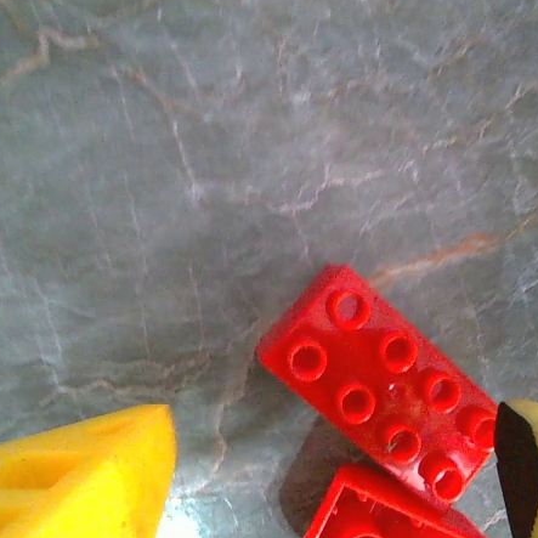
> I'm curious how long the red lego at column 343, row 349 is. A rough figure will do.
6 cm.
> How wide does the red lego at column 343, row 349 measure? A rough figure will do.
3 cm.
> Give the depth of the red lego at column 343, row 349 relative to the camera. A rough figure will do.
12 cm.
